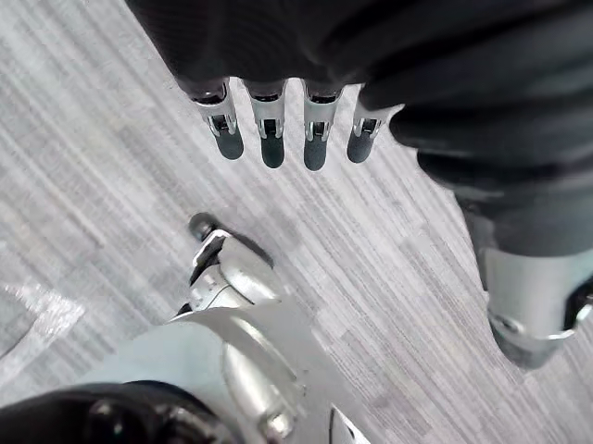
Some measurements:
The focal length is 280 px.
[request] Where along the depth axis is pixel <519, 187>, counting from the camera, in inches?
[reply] about 2.4 inches
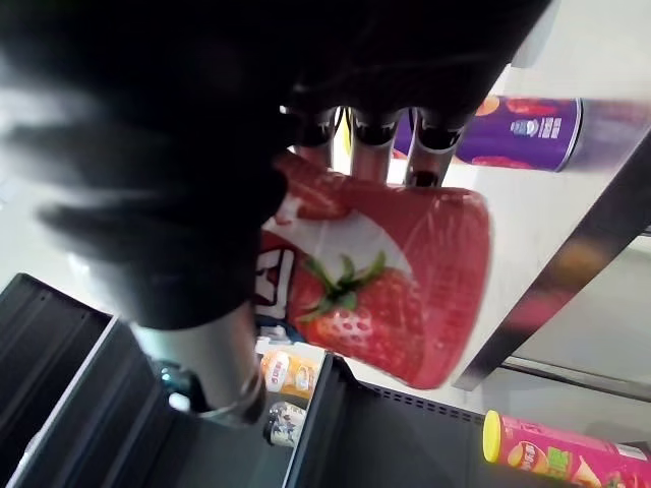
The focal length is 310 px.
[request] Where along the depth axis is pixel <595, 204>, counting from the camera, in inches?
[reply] about 9.4 inches
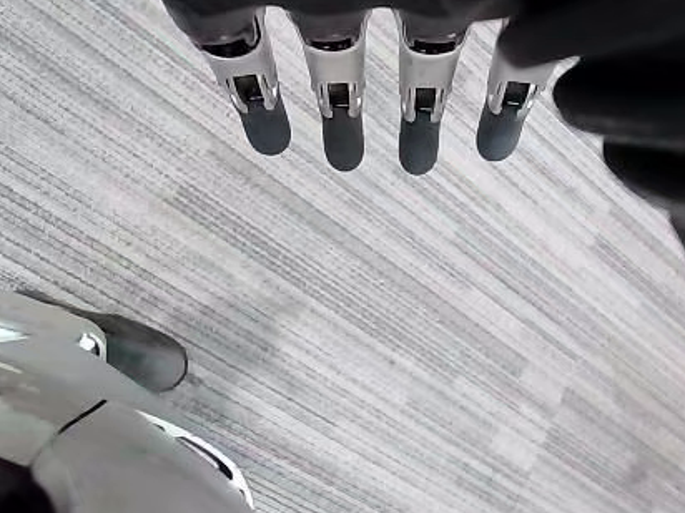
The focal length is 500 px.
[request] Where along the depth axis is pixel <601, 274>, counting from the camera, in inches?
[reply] about 30.8 inches
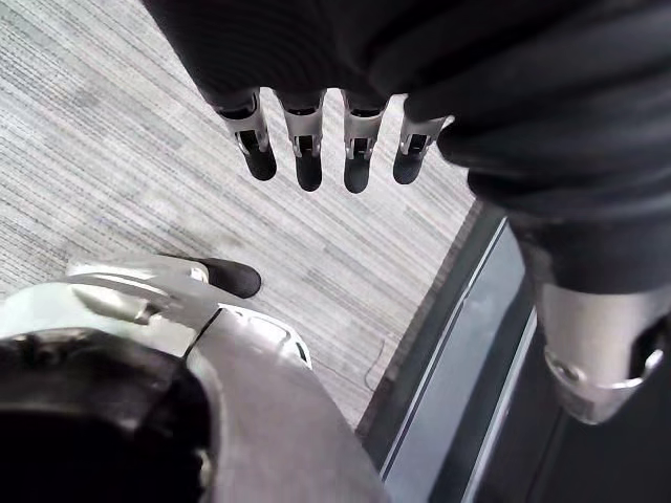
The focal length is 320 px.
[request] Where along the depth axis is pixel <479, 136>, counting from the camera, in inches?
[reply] about 2.4 inches
